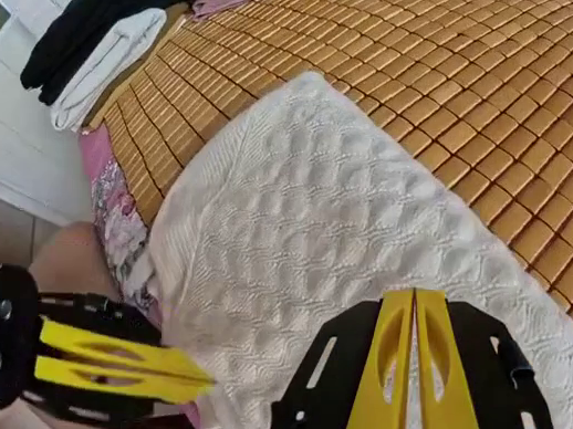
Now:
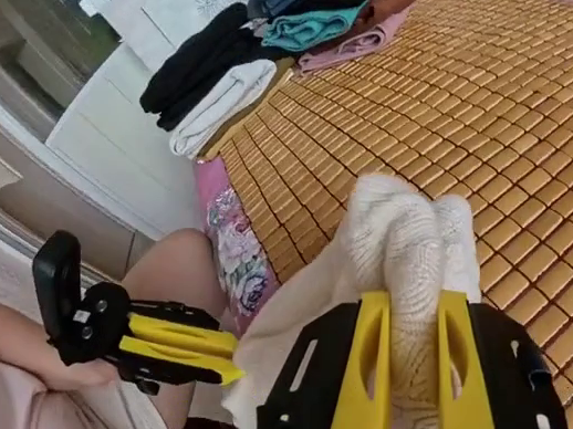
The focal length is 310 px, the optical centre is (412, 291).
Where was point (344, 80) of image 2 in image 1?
[241, 22]
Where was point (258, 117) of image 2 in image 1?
[145, 74]
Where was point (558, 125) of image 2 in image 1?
[484, 72]
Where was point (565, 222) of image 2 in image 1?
[492, 186]
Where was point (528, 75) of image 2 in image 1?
[452, 15]
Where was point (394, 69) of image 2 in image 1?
[298, 7]
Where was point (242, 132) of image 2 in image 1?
[128, 92]
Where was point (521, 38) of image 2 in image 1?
out of view
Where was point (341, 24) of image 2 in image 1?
out of view
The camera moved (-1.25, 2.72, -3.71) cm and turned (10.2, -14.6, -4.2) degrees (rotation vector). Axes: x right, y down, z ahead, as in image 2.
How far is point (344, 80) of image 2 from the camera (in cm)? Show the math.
Same point in image 1: (241, 22)
Lens distortion: too large to triangulate
Estimated depth ≈ 49.6 cm
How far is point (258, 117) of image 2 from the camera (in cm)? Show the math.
Same point in image 1: (145, 74)
Lens distortion: too large to triangulate
Estimated depth ≈ 54.7 cm
